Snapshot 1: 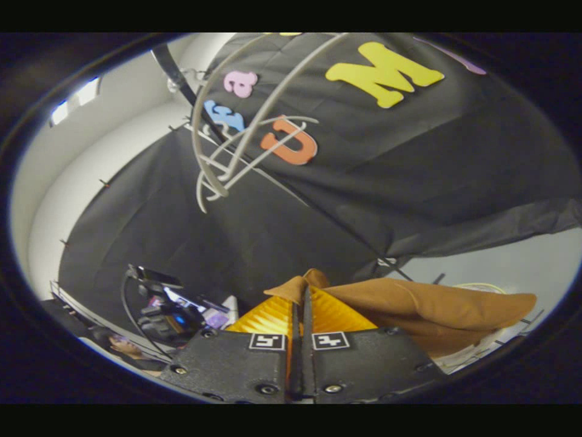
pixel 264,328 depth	0.082 meters
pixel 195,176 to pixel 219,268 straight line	0.797 meters
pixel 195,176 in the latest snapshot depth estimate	1.082 meters
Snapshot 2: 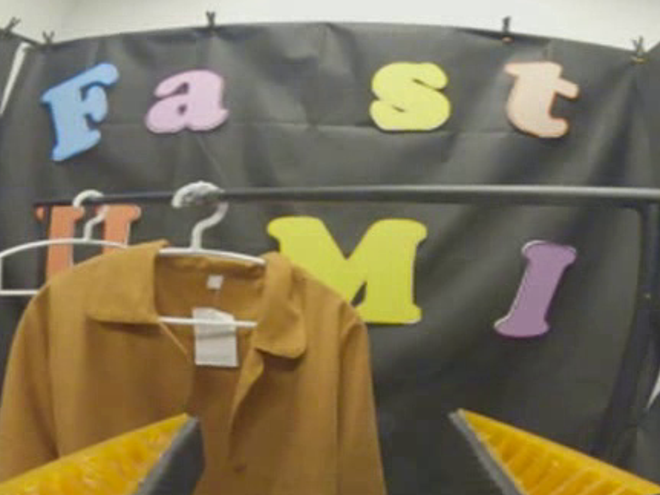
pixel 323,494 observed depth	0.520 meters
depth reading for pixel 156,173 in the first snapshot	1.095 meters
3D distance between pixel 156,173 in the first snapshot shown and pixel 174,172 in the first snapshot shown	0.191 meters
